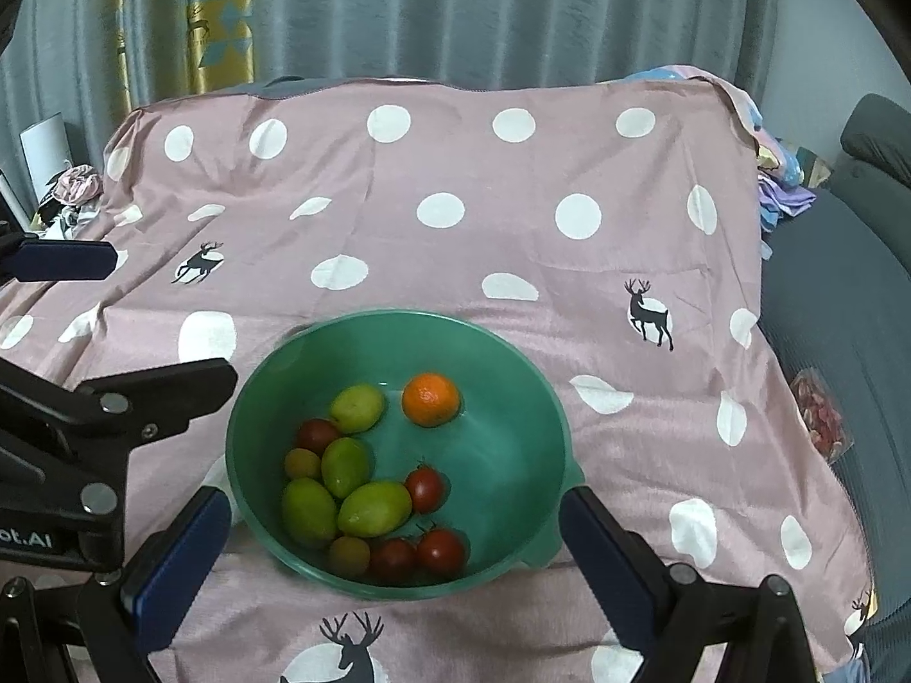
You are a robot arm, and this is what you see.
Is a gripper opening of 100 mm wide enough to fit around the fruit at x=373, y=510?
Yes

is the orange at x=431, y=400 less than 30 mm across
No

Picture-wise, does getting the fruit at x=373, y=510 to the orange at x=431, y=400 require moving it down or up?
Up

